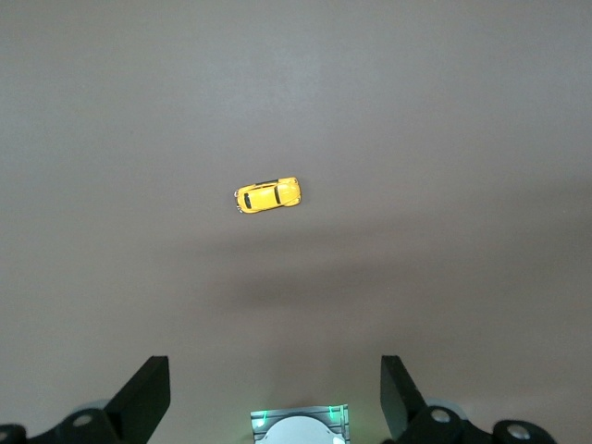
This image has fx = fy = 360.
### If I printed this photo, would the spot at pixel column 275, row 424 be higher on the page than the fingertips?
no

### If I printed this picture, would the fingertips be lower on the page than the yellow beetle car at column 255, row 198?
yes

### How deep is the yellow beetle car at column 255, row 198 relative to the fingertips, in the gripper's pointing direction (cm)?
42.8

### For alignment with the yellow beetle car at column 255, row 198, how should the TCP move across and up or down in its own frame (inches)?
left: 2.4, up: 2.8

